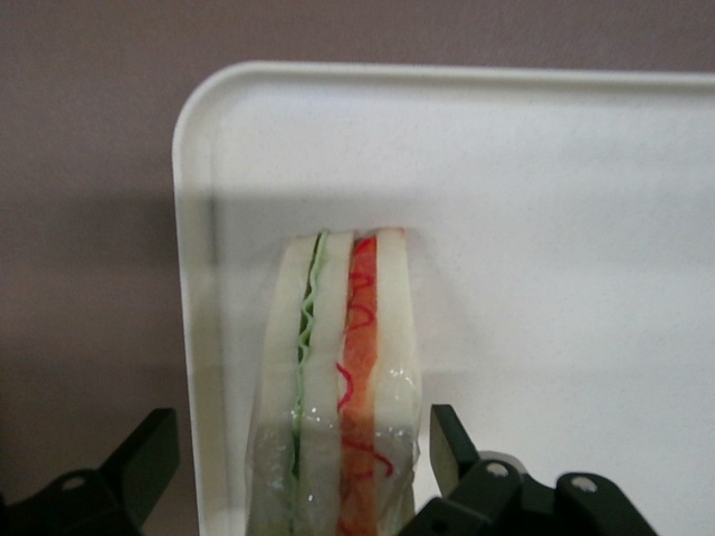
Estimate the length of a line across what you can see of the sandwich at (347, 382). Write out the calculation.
Real span ≈ 4.7 cm
Endpoints: (261, 380), (420, 384)
Span in pixels = √((420 − 261)² + (384 − 380)²) = 159 px
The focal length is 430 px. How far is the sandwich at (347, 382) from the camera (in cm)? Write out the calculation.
Distance = focal length × real span / span in pixels = 430 × 4.7 / 159 = 12.7 cm
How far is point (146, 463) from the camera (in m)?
0.122
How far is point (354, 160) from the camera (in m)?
0.173
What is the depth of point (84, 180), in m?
0.183
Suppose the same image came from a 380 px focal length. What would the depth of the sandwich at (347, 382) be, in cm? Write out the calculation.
Distance = focal length × real span / span in pixels = 380 × 4.7 / 159 = 11.2 cm
